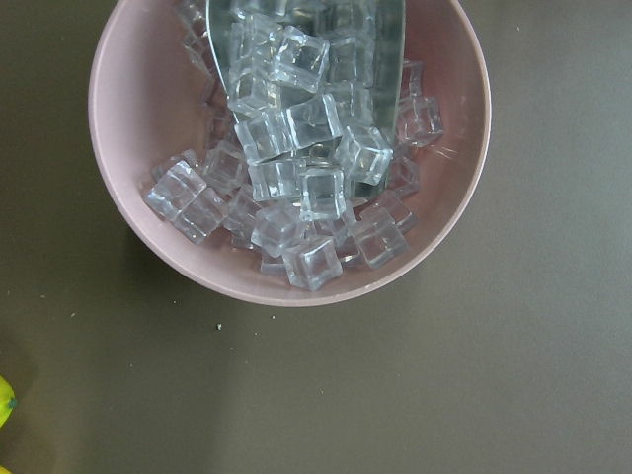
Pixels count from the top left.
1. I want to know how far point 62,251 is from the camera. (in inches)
around 12.2 in
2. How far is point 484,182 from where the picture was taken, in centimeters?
around 32.9 cm
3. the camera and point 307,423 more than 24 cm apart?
yes
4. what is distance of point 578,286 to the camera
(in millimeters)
around 329 mm
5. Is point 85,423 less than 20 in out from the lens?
yes
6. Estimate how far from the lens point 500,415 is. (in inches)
around 12.7 in
